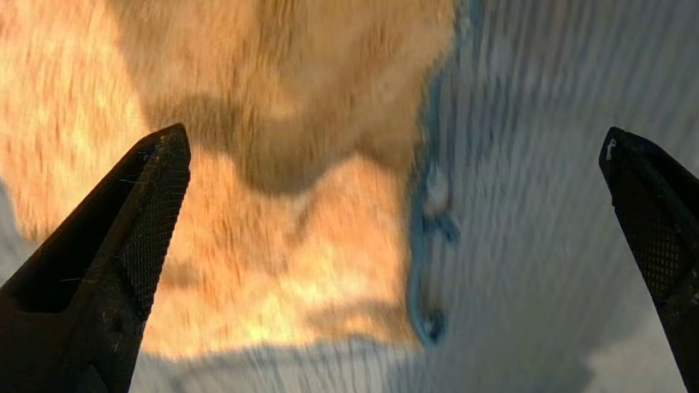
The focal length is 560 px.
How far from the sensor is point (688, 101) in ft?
0.484

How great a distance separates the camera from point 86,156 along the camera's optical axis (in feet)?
0.527

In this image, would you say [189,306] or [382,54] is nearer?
[382,54]

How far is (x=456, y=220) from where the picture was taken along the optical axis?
0.188 metres

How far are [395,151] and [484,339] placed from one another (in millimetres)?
133

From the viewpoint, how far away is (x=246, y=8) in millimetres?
125

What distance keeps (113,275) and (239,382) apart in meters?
0.222

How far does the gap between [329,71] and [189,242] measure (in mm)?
81

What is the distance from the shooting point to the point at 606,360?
0.873 feet

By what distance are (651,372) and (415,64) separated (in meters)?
0.225

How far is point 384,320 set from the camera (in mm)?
229

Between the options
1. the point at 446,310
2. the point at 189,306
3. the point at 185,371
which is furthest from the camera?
the point at 185,371

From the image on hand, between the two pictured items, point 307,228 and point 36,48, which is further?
point 307,228

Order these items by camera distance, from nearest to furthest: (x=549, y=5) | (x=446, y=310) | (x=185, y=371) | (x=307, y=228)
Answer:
(x=549, y=5) → (x=307, y=228) → (x=446, y=310) → (x=185, y=371)

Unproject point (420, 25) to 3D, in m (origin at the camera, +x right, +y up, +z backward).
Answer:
(0.016, 0.039, -0.126)

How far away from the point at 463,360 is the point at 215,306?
12.5 centimetres

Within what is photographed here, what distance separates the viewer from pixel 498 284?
21.8 cm

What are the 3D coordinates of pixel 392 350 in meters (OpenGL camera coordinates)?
(0.020, -0.071, -0.261)

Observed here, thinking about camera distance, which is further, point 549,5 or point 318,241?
point 318,241

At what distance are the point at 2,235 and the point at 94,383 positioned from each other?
0.479 ft

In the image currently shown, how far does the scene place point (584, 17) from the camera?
0.425 feet

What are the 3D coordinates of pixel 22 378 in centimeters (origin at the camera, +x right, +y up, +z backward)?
(-3.8, -2.1, -6.6)

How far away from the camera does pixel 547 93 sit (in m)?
0.147
